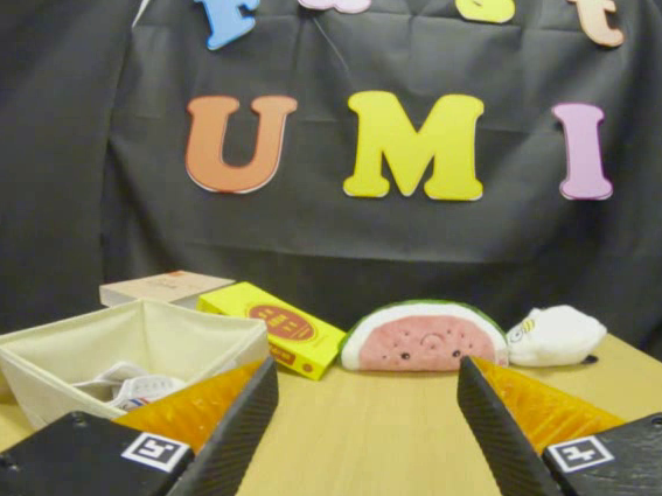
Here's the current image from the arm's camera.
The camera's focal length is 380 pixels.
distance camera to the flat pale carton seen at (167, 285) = 0.737 meters.
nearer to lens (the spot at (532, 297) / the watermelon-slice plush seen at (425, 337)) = The watermelon-slice plush seen at (425, 337).
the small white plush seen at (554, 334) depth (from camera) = 0.565 meters.
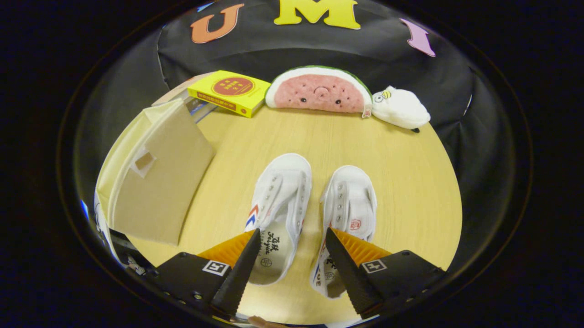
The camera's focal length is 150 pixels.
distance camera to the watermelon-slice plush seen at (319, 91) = 0.322 meters.
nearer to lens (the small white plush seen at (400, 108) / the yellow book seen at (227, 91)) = The small white plush.
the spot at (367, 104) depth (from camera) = 0.344 meters.
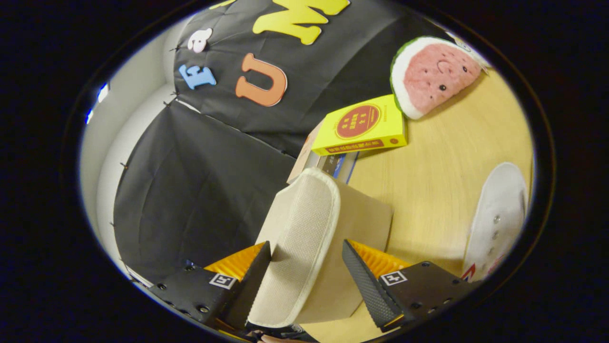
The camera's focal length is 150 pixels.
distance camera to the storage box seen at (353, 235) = 0.166 meters.
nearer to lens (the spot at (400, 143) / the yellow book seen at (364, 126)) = The spot at (400, 143).
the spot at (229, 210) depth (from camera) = 0.920 meters.
